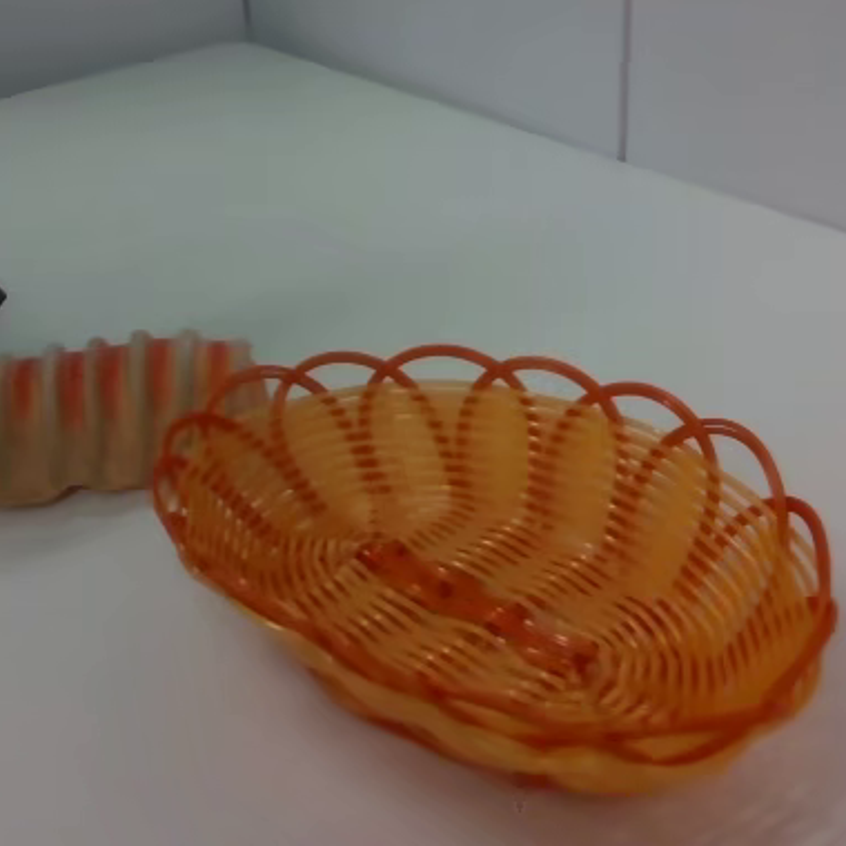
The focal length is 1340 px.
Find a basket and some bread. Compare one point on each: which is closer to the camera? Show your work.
Basket: at (490, 555), depth ≈ 38.1 cm
Bread: at (47, 415), depth ≈ 45.0 cm
Depths: 38.1 < 45.0
Closer: basket
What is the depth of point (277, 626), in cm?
31.7
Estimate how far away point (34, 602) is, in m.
0.41
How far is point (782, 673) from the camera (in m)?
0.29
